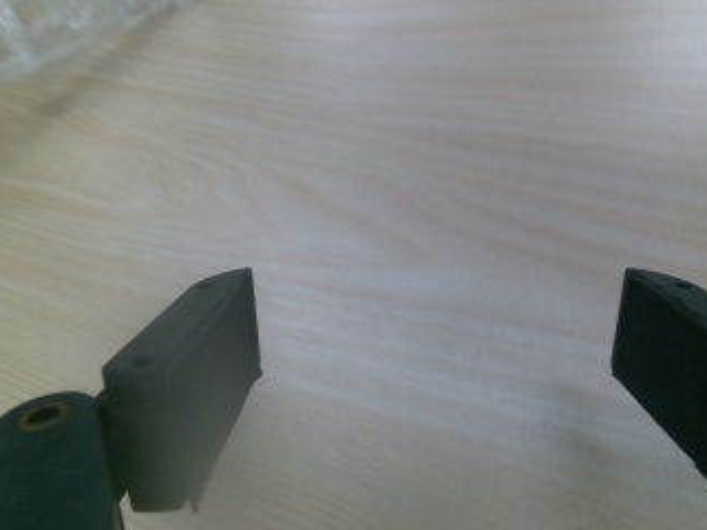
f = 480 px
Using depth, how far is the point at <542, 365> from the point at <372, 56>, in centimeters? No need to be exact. 15 cm
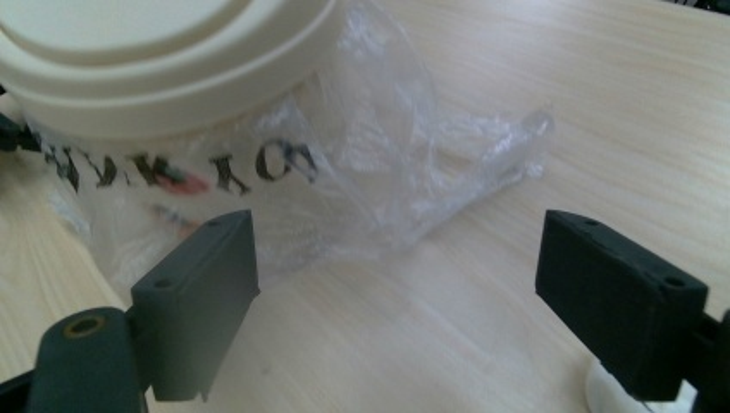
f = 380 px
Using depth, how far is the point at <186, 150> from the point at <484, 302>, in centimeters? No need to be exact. 16 cm
